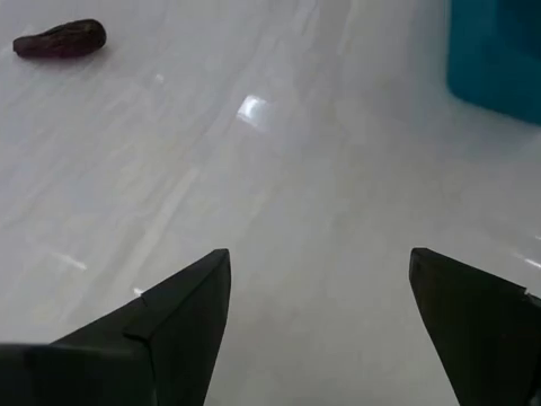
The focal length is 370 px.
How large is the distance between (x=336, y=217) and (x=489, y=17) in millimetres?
187

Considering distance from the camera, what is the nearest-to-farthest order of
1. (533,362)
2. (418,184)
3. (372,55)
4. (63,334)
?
(533,362), (63,334), (418,184), (372,55)

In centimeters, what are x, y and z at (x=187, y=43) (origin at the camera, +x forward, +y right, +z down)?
(28.2, -6.3, -12.2)

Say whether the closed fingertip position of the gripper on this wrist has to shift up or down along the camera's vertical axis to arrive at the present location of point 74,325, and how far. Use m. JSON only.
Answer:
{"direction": "down", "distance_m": 0.051}

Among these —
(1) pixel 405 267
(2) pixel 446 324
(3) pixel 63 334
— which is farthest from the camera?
(1) pixel 405 267

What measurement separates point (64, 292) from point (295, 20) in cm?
26.6

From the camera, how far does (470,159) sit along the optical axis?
0.296m

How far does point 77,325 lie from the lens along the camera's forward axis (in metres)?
0.214

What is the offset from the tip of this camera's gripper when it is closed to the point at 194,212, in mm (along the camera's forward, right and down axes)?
(136, -65, -14)

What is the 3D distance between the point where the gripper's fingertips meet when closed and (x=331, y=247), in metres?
0.148

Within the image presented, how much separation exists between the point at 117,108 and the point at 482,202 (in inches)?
11.24

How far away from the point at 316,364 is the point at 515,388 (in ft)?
0.592

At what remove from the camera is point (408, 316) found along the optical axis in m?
0.248

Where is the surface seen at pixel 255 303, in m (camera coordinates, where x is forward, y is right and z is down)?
(0.234, -0.010, 0.065)

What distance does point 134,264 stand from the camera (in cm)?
22.9

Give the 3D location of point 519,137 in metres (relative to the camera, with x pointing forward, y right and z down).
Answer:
(0.311, 0.220, -0.058)

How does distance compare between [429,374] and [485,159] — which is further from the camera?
[485,159]

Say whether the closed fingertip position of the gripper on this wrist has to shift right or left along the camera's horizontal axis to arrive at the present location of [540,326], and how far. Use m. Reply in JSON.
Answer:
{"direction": "right", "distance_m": 0.031}

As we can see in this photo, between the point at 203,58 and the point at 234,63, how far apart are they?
24 millimetres

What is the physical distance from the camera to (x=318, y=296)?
242mm

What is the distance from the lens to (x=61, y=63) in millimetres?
260

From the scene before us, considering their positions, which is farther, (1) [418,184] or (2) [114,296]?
(1) [418,184]

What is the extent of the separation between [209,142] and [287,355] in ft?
0.501

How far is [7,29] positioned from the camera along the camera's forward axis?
260 mm

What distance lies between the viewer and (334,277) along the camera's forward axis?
0.811ft

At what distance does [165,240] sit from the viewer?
0.236 meters

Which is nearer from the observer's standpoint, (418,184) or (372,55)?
(418,184)
